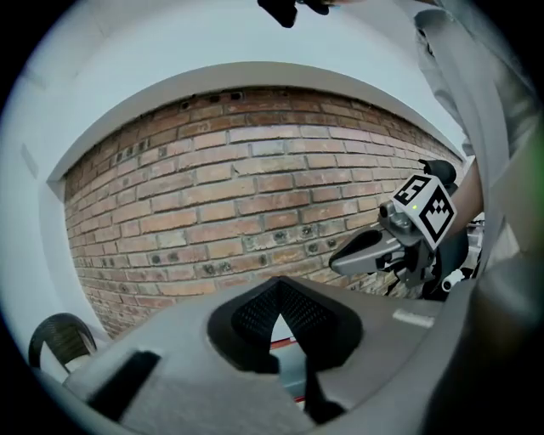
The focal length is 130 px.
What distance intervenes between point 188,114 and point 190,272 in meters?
0.56

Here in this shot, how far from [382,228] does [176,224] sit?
0.52m

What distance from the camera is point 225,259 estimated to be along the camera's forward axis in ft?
1.26

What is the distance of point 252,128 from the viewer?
1.235 feet

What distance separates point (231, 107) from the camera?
35.9 centimetres

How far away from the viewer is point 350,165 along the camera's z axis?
0.44 meters

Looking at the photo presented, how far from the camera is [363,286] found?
0.48m

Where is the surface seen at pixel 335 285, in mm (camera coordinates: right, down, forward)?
(243, 276, 448)

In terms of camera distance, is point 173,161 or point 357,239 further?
point 173,161

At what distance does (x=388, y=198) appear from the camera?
0.48 m

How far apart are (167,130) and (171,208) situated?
287 mm

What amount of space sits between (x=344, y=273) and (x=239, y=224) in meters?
0.31

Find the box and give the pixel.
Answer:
(286, 343)

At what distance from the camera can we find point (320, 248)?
431 mm

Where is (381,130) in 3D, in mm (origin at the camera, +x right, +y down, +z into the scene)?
(542, -436, 464)

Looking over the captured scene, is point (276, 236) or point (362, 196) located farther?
point (362, 196)

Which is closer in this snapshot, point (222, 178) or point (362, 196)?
point (222, 178)

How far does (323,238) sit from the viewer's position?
43.4cm
